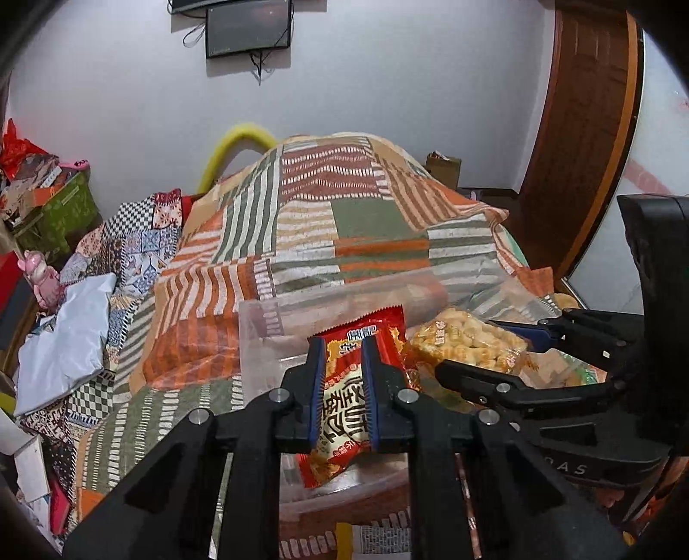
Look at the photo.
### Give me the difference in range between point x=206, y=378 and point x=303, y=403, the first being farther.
About 13.2 centimeters.

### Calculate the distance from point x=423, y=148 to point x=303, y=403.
About 172.9 centimeters.

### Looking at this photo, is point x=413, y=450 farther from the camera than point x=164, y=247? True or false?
False.

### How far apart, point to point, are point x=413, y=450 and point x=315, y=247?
About 26.7 centimeters.

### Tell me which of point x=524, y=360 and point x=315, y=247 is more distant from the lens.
Point x=315, y=247.

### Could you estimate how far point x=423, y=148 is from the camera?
About 148.8 centimeters.

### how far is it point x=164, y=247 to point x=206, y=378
About 63.1 centimeters.

